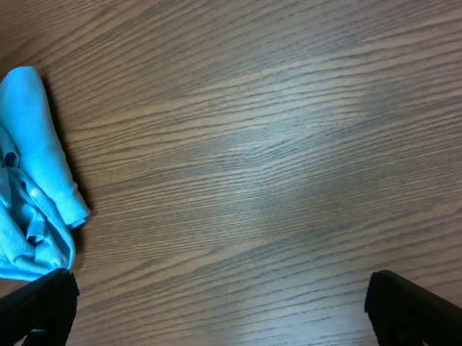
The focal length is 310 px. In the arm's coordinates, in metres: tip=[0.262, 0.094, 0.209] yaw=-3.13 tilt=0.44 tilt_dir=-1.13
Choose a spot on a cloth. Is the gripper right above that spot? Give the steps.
Cloth: pixel (11, 205)
Where the gripper would land: (265, 200)
Error right in the image ≈ -0.252 m
Error up in the image ≈ -0.006 m
Image right, in the arm's axes = (cos(yaw), sin(yaw)) = (cos(-3.13), sin(-3.13)) = (-1.000, -0.012)
Image up, in the arm's axes = (-sin(yaw), cos(yaw)) = (0.012, -1.000)
Move = error right · image right + error up · image up = -0.252 · (-1.000, -0.012) + (-0.006) · (0.012, -1.000) = (0.252, 0.009) m
Target = tip + move = (0.262, 0.094) + (0.252, 0.009) = (0.514, 0.103) m
Length of the move = √(0.252² + 0.009²) = 0.252 m
Lined up (within 0.02 m)? 0.252 ≥ 0.02, so no
